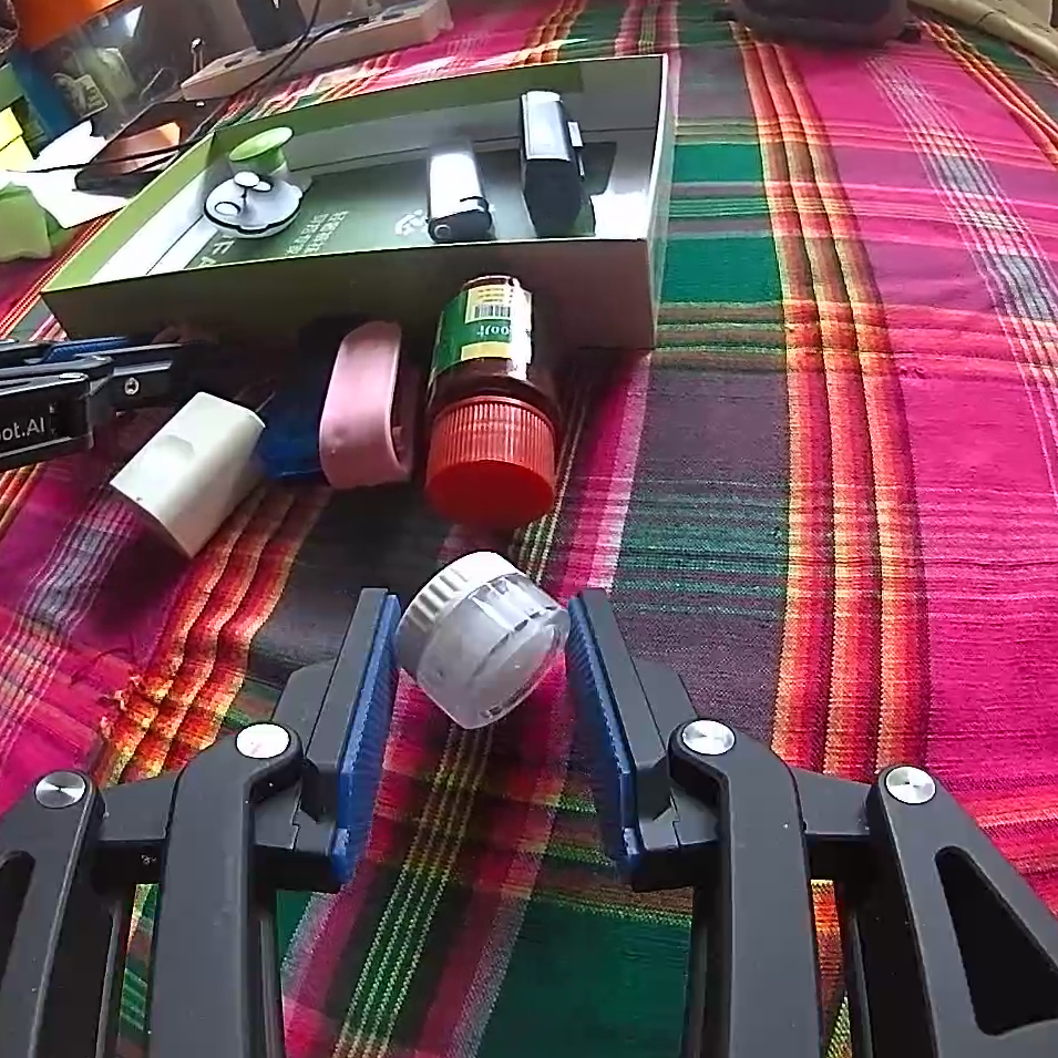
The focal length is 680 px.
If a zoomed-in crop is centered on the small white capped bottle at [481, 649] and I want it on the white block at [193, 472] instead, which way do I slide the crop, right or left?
left
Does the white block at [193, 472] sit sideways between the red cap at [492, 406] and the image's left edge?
yes
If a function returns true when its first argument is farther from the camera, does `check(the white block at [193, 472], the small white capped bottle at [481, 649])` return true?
yes
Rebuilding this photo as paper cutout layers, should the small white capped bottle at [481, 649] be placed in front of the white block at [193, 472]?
yes
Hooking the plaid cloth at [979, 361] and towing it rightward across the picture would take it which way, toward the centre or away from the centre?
away from the centre
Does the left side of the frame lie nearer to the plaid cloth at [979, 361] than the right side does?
no
